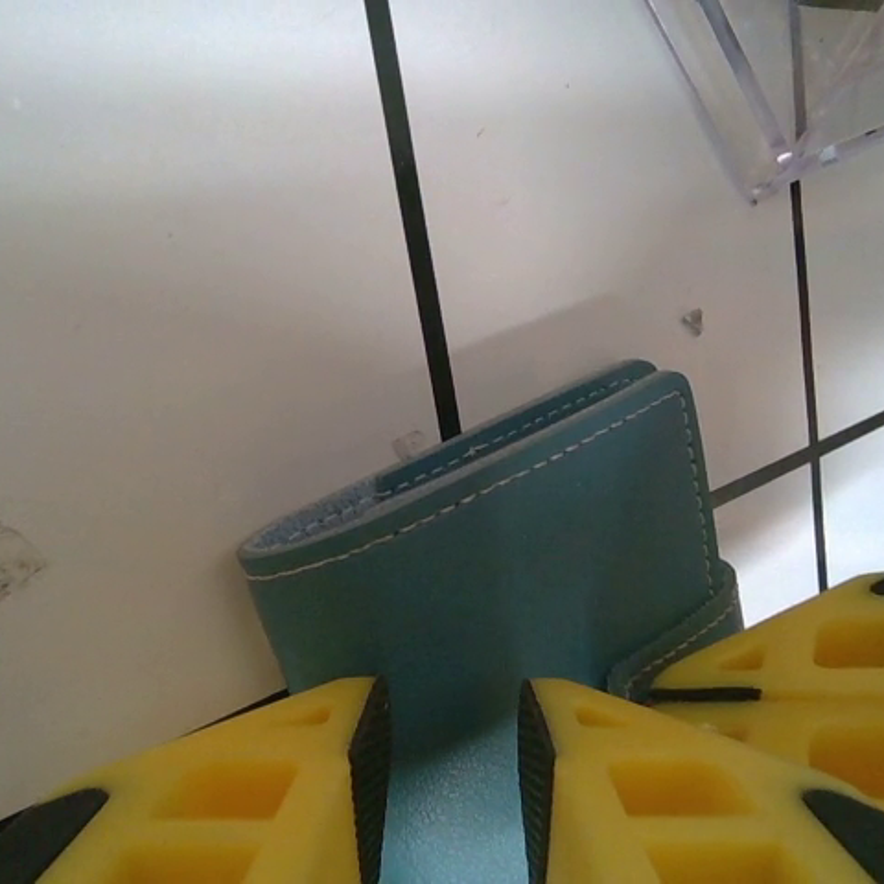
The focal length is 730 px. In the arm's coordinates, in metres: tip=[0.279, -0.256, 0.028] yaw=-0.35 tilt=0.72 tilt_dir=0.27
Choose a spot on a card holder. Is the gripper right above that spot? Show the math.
Card holder: at (503, 553)
Going straight down, the gripper lands at: (440, 703)
Gap right in the image ≈ 0.010 m
Gap up in the image ≈ 0.020 m
Image right, in the arm's axes = (cos(yaw), sin(yaw)) = (cos(-0.35), sin(-0.35)) = (0.939, -0.343)
Image up, in the arm's axes = (-sin(yaw), cos(yaw)) = (0.343, 0.939)
Move = gap right × image right + gap up × image up = 0.010 × (0.939, -0.343) + 0.020 × (0.343, 0.939) = (0.016, 0.015) m
New position = tip + move = (0.279, -0.256) + (0.016, 0.015) = (0.295, -0.241) m
Length of the move = √(0.016² + 0.015²) = 0.022 m
Lined up (within 0.02 m)? 0.022 ≥ 0.02, so no
